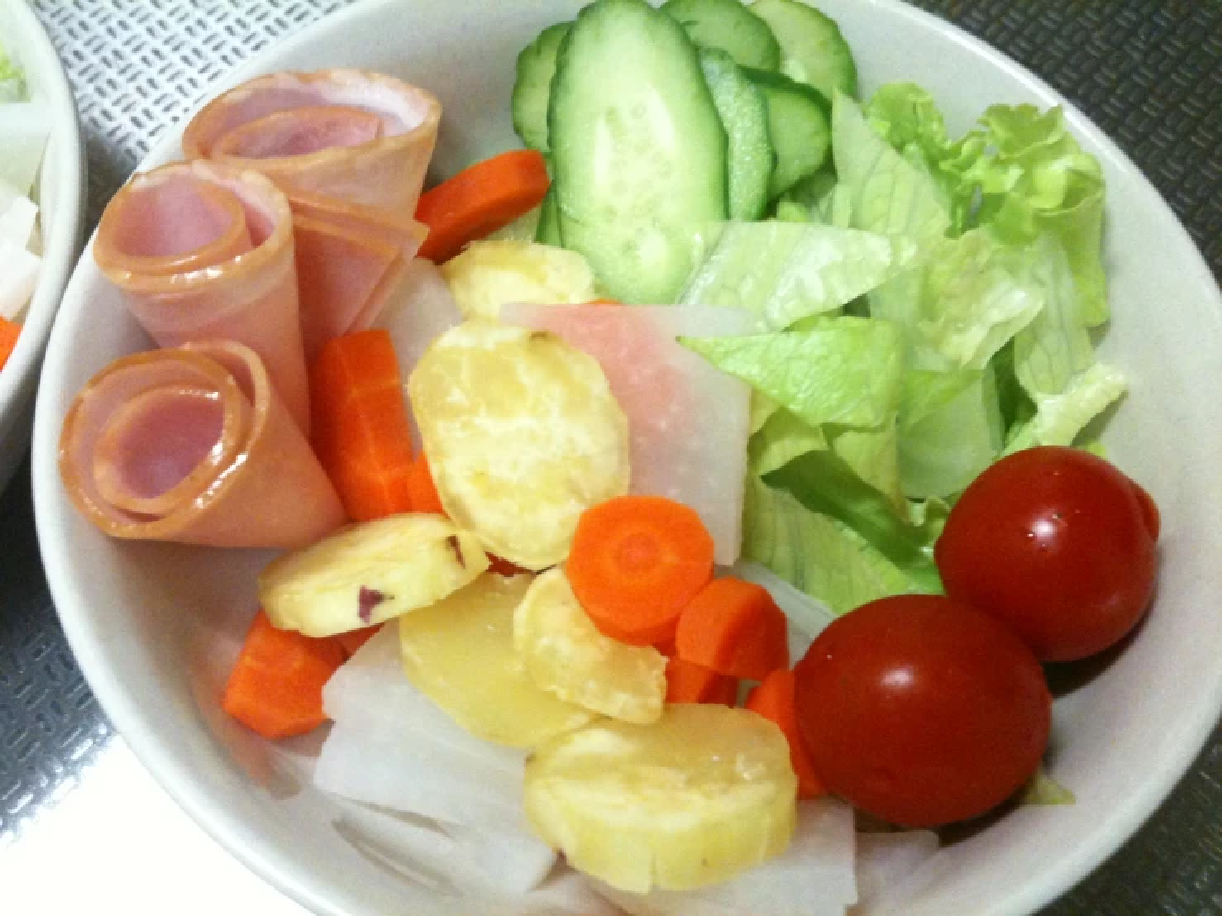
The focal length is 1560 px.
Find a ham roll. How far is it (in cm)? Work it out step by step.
Pixel: (331, 179)
Edges: (291, 73), (381, 308)
Size in the image = sqrt((381 - 291)^2 + (308 - 73)^2) = 252 px
Actual size: about 3.3 cm
Distance = focal length * actual size / size in the image = 1560 * 3.3 / 252 = 20.4 cm
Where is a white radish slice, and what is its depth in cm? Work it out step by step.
Pixel: (670, 400)
Edges: (607, 308), (739, 546)
Size in the image = sqrt((739 - 607)^2 + (546 - 308)^2) = 272 px
Actual size: about 3.6 cm
Distance = focal length * actual size / size in the image = 1560 * 3.6 / 272 = 20.6 cm
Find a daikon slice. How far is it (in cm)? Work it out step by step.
Pixel: (771, 878)
Edges: (632, 915), (850, 852)
Size in the image = sqrt((850 - 632)^2 + (915 - 852)^2) = 227 px
Actual size: about 2.6 cm
Distance = focal length * actual size / size in the image = 1560 * 2.6 / 227 = 17.9 cm
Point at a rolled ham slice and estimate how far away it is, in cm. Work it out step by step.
Pixel: (195, 453)
Edges: (66, 417), (338, 496)
Size in the image = sqrt((338 - 66)^2 + (496 - 417)^2) = 283 px
Actual size: about 3.4 cm
Distance = focal length * actual size / size in the image = 1560 * 3.4 / 283 = 18.7 cm
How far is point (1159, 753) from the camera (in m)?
0.17
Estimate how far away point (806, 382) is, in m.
0.20
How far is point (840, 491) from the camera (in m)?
0.21
